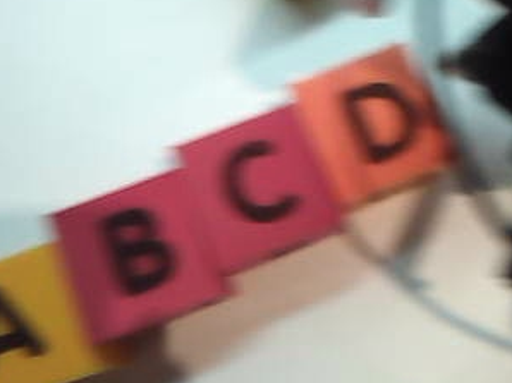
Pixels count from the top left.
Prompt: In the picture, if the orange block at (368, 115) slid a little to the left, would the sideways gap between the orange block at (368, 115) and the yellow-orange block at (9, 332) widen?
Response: No.

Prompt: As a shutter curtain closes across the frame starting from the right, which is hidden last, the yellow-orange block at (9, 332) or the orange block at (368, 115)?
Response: The yellow-orange block.

